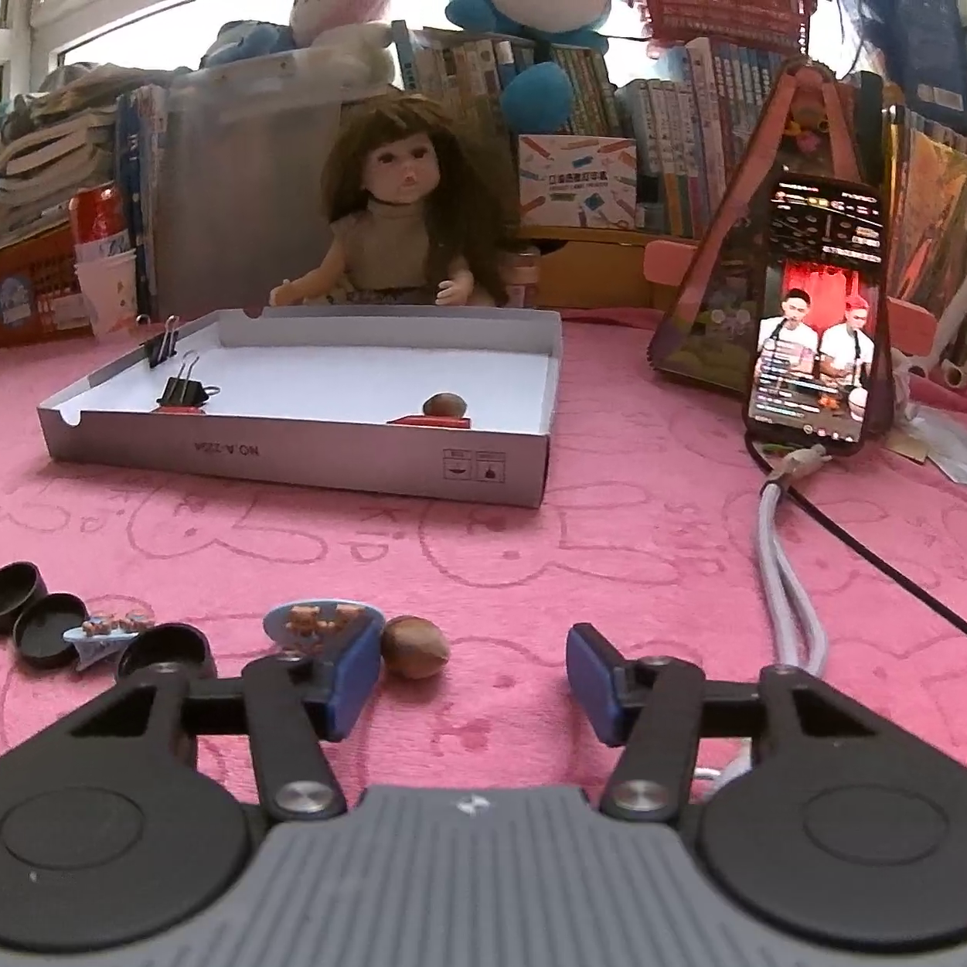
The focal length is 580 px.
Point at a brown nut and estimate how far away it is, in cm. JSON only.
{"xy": [414, 658], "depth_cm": 16.1}
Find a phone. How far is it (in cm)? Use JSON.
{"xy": [818, 309], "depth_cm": 28.2}
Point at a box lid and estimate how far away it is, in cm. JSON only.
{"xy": [297, 456], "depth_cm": 25.4}
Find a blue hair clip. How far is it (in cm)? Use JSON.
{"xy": [316, 619], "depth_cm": 14.3}
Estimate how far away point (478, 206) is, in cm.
45.9
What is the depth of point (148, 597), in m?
0.19
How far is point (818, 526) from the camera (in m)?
0.24
